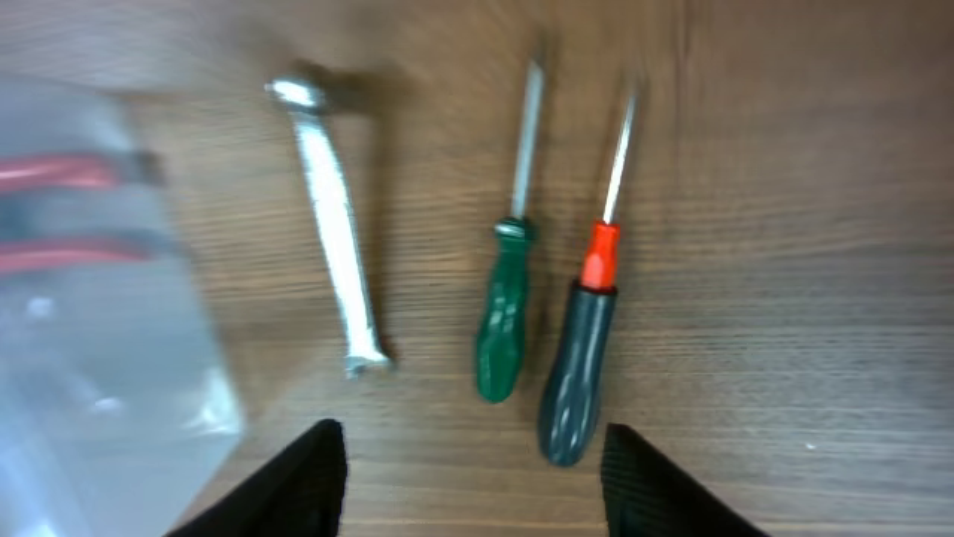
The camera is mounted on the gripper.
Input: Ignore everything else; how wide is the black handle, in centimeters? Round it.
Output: 2 cm
